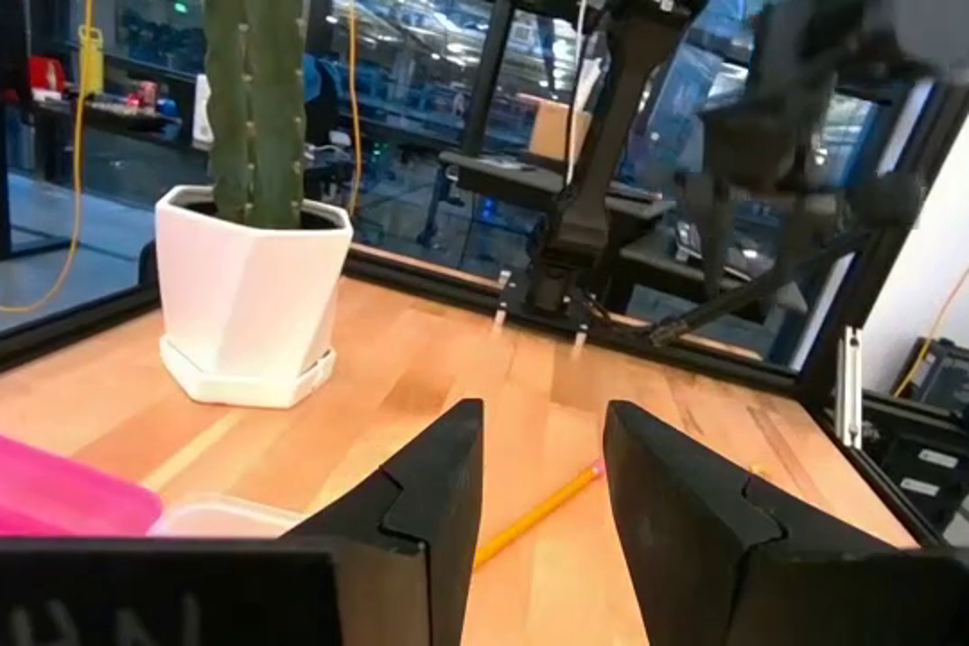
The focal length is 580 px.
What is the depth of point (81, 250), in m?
3.012
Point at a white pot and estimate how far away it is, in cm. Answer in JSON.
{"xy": [248, 279], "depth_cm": 38.3}
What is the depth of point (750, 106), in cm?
37.2
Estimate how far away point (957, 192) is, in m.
2.853
